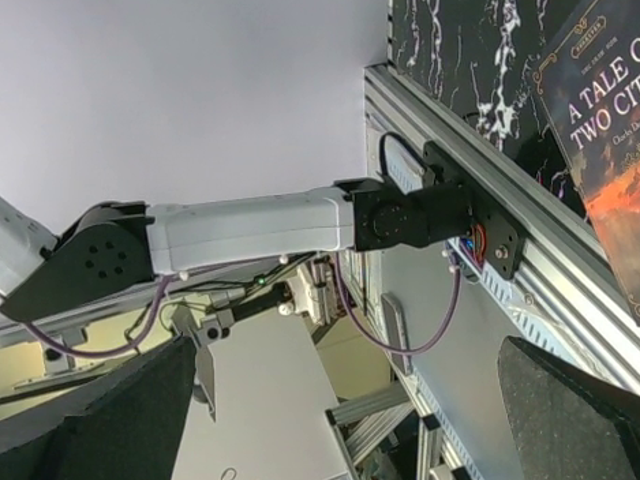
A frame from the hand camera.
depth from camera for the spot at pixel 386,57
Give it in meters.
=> 0.804m
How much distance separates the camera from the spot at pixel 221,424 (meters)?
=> 2.449m
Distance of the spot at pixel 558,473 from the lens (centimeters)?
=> 10.0cm
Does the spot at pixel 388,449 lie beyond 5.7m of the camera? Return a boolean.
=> false
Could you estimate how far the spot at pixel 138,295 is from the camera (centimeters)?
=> 89.7cm
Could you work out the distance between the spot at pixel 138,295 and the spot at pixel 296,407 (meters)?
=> 1.828m
